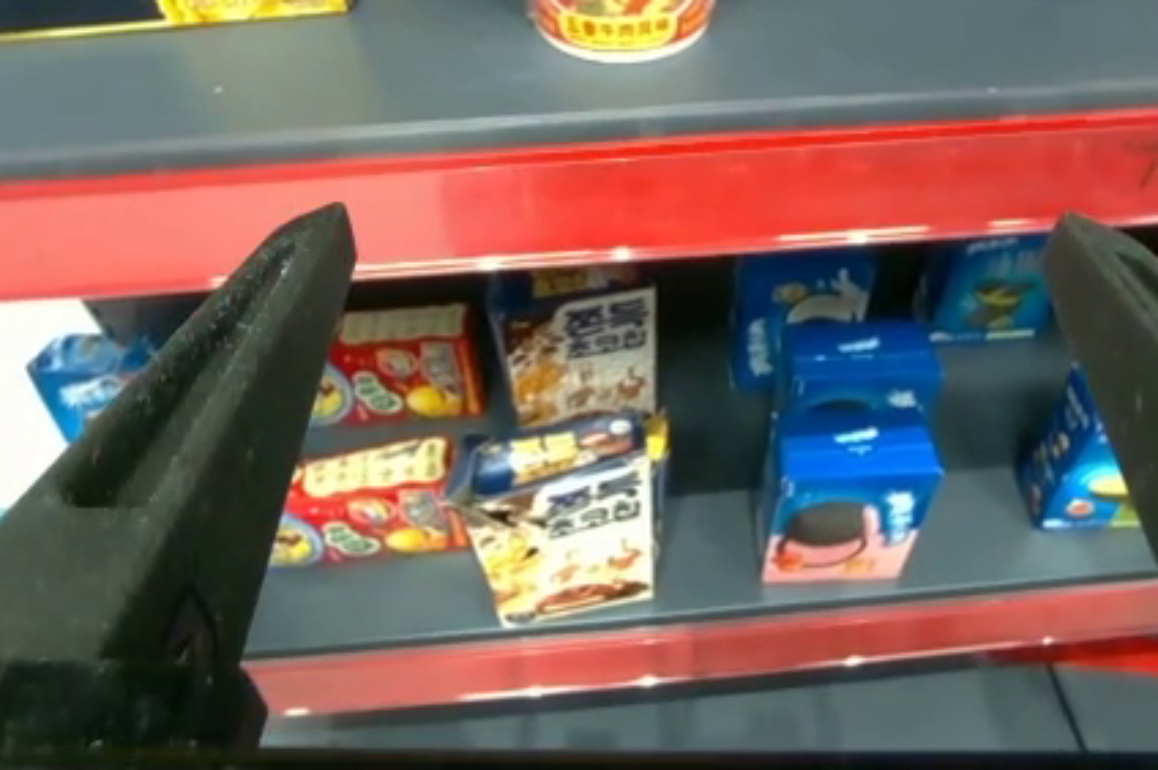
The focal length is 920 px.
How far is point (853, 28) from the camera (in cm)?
34.0
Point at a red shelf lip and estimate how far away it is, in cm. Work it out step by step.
Pixel: (746, 192)
Opposite edges: (624, 142), (631, 256)
Span in pixels = sqrt((631 - 624)^2 + (256 - 142)^2) = 114 px
Actual span: about 3.9 cm
Depth = focal length * actual span / span in pixels = 920 * 3.9 / 114 = 31.5 cm
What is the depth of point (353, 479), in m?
0.581
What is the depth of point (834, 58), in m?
0.325
